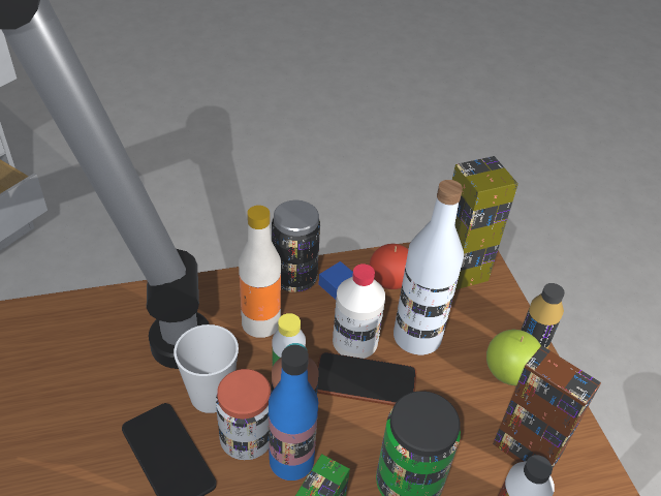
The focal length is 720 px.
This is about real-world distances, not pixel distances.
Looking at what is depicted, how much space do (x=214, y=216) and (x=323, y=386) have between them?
1453 millimetres

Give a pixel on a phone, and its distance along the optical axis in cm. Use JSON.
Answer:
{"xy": [167, 454], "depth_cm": 95.1}

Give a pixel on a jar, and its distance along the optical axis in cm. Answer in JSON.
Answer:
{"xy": [417, 445], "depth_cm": 81.8}

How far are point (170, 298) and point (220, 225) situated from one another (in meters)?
1.438

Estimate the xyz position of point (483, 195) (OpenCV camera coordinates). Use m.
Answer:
(0.224, -0.076, 1.053)

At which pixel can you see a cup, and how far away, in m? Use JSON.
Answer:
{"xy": [206, 359], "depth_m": 1.018}

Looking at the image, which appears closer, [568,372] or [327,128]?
[568,372]

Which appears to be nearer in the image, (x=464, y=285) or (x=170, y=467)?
(x=170, y=467)

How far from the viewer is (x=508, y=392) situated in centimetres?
105.8

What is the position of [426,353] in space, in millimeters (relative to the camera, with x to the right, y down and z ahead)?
(145, 161, 1098)

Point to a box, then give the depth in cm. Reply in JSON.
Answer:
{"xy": [481, 215], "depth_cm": 108.4}

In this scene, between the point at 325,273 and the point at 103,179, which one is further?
the point at 325,273

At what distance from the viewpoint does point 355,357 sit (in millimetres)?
1081

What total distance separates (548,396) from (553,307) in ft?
0.682

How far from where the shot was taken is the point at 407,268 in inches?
39.63

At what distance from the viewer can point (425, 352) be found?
1.096 m

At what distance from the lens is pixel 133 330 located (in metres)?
1.102

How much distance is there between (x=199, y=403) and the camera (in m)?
0.988

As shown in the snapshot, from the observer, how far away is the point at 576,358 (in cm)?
206.8

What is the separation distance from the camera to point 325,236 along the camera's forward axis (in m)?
2.369

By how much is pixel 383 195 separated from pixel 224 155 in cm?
60.5
